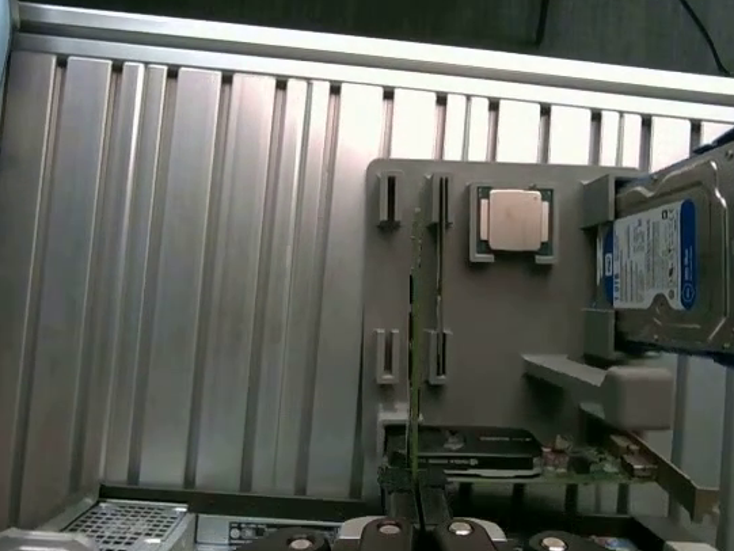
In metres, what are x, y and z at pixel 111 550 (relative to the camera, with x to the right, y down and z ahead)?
(-0.146, 0.158, 0.306)

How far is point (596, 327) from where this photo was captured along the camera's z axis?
0.367 metres

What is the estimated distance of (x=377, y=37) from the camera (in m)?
1.262

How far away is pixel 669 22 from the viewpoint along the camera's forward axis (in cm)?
130.2

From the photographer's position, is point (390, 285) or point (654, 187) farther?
point (390, 285)

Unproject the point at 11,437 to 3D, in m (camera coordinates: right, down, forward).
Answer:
(-0.248, 0.113, 0.377)

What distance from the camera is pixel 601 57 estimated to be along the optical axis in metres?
1.286

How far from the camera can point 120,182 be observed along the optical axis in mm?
392

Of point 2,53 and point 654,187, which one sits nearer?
point 654,187

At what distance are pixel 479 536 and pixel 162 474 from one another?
1.100 feet

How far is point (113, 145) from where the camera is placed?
0.394m

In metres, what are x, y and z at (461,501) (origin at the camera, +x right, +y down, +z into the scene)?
(0.069, 0.165, 0.383)

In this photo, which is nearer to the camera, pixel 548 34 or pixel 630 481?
pixel 630 481

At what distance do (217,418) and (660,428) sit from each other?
11.14 inches

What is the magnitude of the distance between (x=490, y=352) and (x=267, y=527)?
0.197 m

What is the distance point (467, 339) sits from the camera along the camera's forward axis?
0.382 meters

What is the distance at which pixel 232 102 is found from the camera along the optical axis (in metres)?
0.397

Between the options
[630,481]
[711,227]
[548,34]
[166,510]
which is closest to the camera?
[711,227]

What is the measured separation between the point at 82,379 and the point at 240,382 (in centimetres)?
11.2

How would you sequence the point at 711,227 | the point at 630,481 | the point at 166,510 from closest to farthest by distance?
the point at 711,227
the point at 630,481
the point at 166,510

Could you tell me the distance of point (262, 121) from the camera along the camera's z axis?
15.61 inches

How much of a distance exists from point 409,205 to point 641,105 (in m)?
0.199

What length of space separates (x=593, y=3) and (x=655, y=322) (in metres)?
1.276
